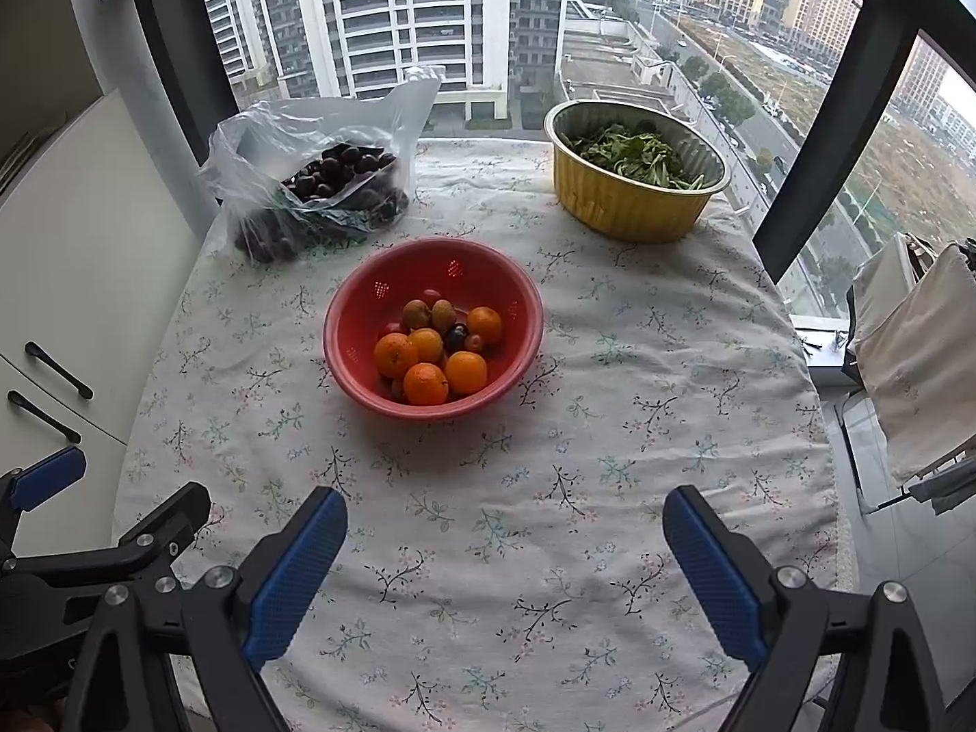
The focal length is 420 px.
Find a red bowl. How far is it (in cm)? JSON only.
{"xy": [469, 274], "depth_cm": 41.6}
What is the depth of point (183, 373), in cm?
38.7
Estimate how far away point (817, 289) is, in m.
1.275
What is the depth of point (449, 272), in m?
0.420
